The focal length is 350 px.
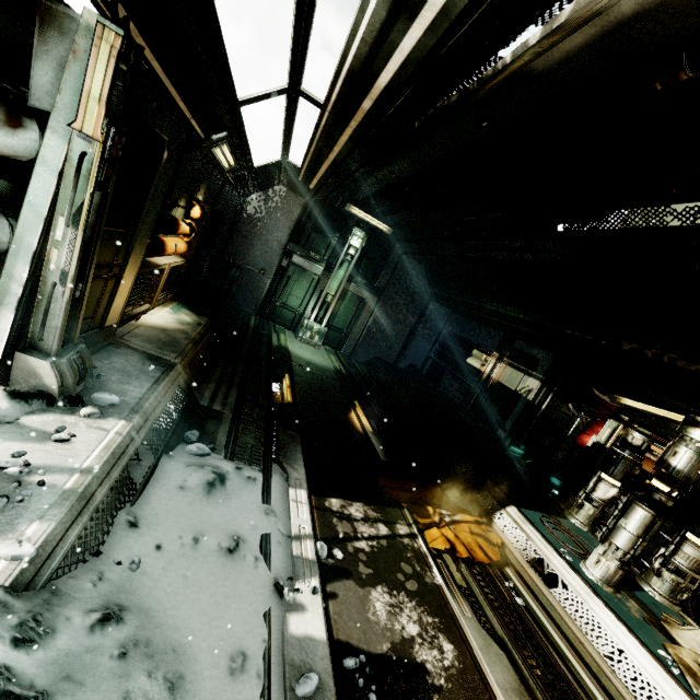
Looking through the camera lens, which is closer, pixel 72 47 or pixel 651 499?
pixel 72 47

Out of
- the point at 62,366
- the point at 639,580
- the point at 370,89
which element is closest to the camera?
the point at 62,366

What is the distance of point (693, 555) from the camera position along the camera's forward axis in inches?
148

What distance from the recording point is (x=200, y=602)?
2.35 m

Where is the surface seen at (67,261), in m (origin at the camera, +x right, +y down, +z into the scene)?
(-2.02, -0.63, 2.50)

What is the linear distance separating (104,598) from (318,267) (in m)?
10.5

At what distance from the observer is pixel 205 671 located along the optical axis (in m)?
2.00

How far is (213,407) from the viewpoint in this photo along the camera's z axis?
4910 mm

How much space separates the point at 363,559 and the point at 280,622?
121 centimetres

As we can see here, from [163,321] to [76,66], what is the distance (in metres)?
4.06

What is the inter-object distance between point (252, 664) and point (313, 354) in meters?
8.53

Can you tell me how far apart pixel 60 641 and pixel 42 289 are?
87.2 inches

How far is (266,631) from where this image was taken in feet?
7.88

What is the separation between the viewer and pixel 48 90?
93.4 inches

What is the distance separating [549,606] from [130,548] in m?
4.61

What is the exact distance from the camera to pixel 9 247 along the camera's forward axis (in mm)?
2645

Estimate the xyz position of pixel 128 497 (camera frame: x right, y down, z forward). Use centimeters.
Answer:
(-171, 114, 271)

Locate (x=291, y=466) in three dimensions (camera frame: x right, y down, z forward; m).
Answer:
(-0.73, 1.46, 4.38)

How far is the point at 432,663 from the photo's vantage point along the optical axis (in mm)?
2818

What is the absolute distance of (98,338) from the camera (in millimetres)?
3967

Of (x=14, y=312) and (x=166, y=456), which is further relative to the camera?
(x=166, y=456)

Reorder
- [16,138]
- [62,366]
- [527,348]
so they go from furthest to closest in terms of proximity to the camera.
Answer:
1. [527,348]
2. [62,366]
3. [16,138]
